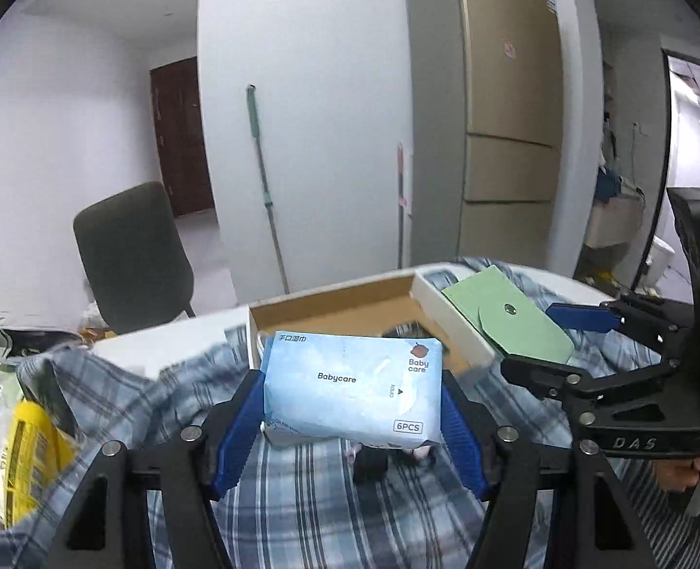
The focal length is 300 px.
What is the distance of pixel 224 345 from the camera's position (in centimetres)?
36.1

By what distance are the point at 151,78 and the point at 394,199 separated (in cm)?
365.9

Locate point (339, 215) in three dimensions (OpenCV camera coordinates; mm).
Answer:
(-50, -334, 1422)

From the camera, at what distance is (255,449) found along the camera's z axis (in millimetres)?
241

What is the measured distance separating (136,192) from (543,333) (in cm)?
101.1

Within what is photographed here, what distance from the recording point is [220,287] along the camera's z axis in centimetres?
200.0

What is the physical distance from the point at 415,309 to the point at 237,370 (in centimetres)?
25.2

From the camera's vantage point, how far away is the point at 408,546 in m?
0.154

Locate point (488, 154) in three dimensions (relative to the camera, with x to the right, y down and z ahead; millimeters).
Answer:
(491, -465, 905)

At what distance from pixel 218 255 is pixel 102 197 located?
1258mm

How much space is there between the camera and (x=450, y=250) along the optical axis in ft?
3.887

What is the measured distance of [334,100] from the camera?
1.139 metres

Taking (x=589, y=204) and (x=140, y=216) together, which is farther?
(x=589, y=204)

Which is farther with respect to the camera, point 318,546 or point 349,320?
point 349,320

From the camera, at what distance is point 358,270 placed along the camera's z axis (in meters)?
1.602

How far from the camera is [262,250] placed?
141.2 cm

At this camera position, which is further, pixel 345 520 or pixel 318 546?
pixel 345 520
